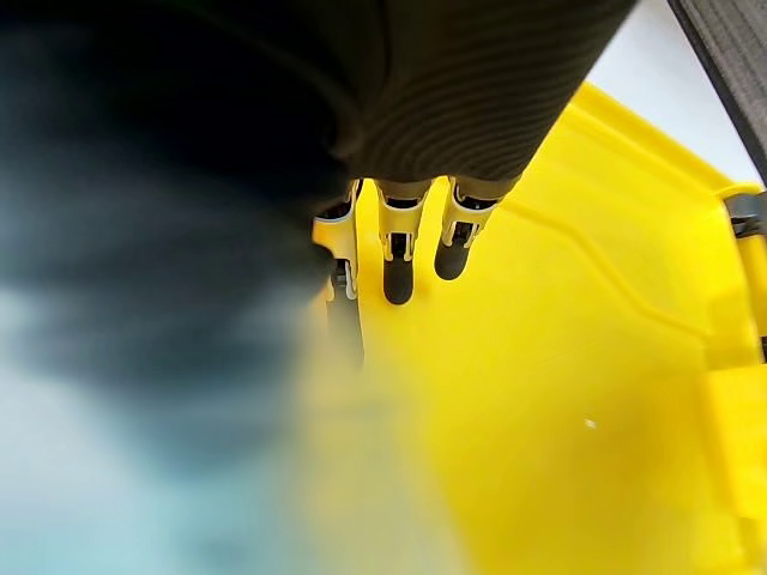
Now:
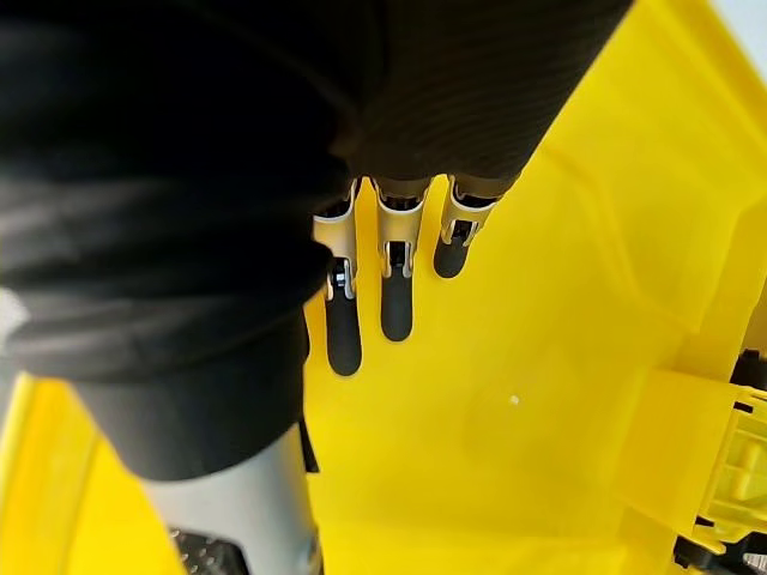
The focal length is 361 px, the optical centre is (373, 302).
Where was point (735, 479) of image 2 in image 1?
out of view
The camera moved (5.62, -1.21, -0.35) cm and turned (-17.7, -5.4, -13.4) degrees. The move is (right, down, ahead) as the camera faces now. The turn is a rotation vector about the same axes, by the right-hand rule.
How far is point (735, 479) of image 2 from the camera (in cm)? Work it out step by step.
In image 1: out of view, so can't triangulate
Depth: about 21.4 cm
